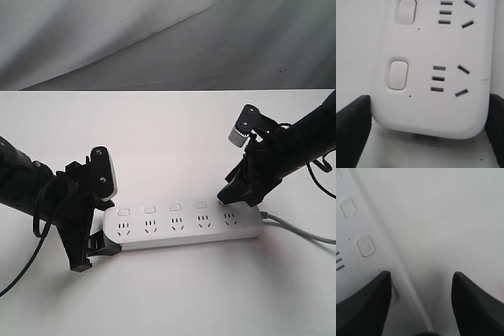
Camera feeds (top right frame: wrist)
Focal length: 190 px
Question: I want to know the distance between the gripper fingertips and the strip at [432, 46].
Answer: Approximately 43 millimetres.

